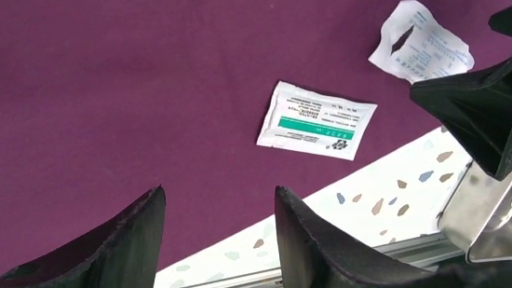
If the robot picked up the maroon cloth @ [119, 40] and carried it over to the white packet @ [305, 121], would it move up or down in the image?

down

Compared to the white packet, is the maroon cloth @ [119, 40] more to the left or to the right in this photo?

left

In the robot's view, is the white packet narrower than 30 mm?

no

